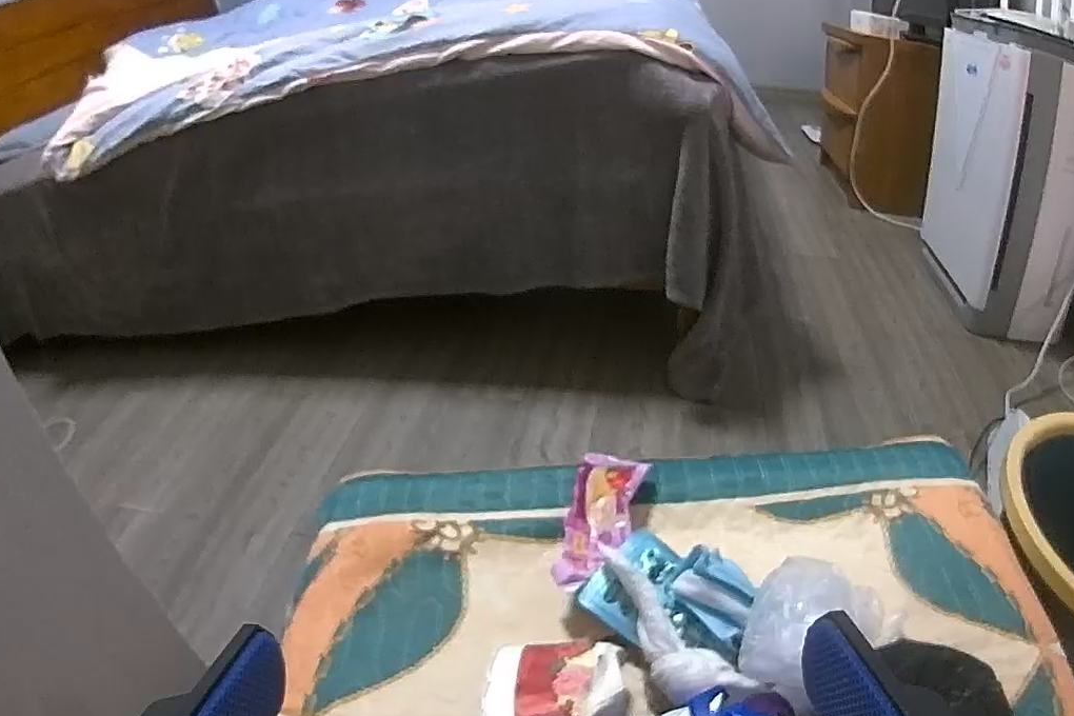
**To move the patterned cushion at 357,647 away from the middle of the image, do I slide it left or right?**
left

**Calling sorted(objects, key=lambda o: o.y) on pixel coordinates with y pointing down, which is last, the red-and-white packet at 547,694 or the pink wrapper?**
the red-and-white packet

